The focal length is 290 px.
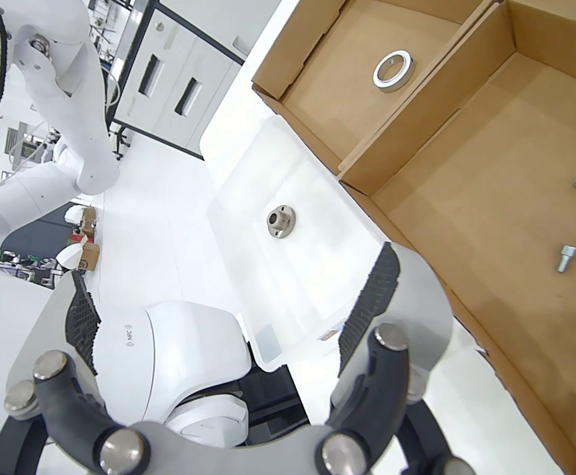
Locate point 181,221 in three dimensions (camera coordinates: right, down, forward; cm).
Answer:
(-96.4, -14.7, 250.1)

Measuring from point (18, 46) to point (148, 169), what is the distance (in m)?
3.592

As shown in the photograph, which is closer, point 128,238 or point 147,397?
point 147,397

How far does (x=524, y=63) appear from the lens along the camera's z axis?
31.4 cm

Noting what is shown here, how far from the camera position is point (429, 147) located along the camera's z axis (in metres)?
0.364

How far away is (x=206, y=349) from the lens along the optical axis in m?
0.475

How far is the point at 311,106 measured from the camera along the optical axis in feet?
1.706

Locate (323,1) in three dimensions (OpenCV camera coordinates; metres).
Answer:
(0.056, -0.393, 0.503)

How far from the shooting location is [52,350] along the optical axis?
0.228 ft

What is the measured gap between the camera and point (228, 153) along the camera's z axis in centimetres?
70.8

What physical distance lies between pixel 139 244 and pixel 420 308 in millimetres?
3567

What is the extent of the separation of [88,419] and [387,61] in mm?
492

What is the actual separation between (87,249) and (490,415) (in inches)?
191.39

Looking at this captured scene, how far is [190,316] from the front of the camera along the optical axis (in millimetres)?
503

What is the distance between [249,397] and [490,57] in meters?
0.593

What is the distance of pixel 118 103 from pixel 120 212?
3.670 metres

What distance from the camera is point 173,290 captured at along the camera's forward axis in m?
2.326

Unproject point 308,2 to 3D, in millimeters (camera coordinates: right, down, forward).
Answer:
(32, -390, 499)

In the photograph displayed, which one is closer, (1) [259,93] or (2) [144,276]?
(1) [259,93]

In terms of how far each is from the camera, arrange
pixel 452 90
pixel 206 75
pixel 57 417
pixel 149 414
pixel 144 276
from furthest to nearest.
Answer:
pixel 144 276 > pixel 206 75 > pixel 149 414 > pixel 452 90 > pixel 57 417

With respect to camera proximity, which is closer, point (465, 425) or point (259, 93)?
point (465, 425)

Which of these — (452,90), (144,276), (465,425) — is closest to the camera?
(465,425)

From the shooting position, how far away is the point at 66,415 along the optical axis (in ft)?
0.180
